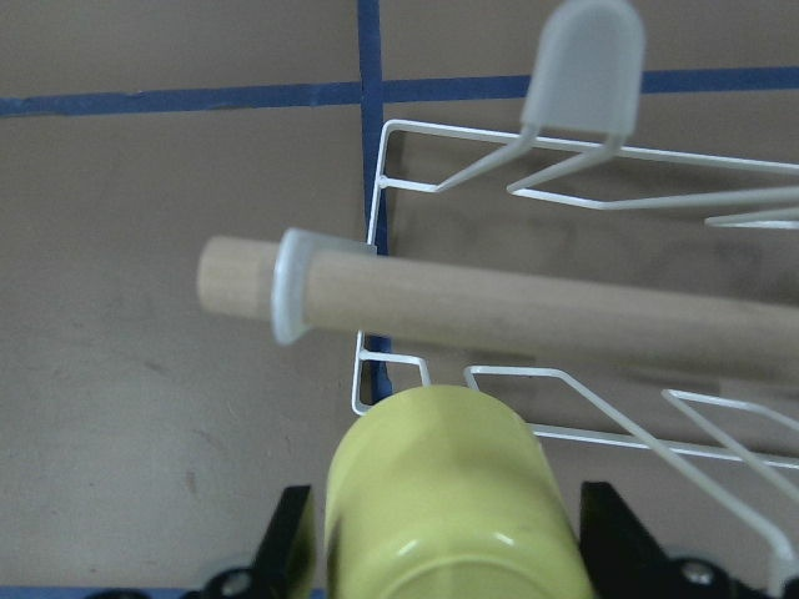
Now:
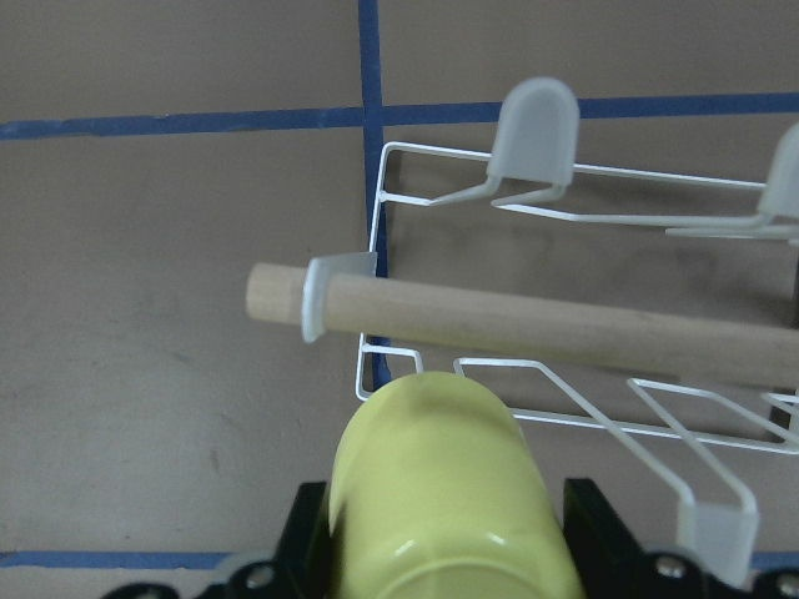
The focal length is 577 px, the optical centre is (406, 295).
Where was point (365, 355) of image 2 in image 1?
[362, 363]
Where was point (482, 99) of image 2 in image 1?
[496, 72]
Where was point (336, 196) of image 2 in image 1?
[330, 183]
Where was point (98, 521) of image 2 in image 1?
[60, 551]
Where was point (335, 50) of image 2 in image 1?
[329, 18]
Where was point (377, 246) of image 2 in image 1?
[377, 238]
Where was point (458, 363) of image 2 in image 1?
[469, 372]
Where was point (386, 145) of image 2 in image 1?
[387, 123]
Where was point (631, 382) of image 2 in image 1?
[667, 394]
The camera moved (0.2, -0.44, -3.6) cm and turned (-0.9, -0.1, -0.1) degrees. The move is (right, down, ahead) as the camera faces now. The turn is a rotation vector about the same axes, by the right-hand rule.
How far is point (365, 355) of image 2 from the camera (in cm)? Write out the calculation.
In image 1: (362, 363)
Lens distortion: small
With the camera's turn undone = (362, 363) rotated by (0.9, 0.1, 0.1) degrees = (363, 354)
Shift in x = 363 − 365 = -2 px, too small to triangulate
Depth by eye ≈ 30.7 cm
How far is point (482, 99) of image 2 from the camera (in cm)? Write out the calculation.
In image 1: (496, 72)
Lens distortion: small
With the camera's turn undone = (496, 72) rotated by (0.9, 0.1, 0.1) degrees = (498, 62)
Shift in y = 62 − 99 = -37 px
Pixels from centre = 62 − 295 = -233 px
Depth = (focal length × move down − pixels from centre × move ahead) ÷ shift = (577 × (-0.44) − (-233) × (-3.6)) ÷ (-37) = (-253.88 − 838.8) ÷ (-37) = -1092.68 ÷ (-37) = 29.5 cm
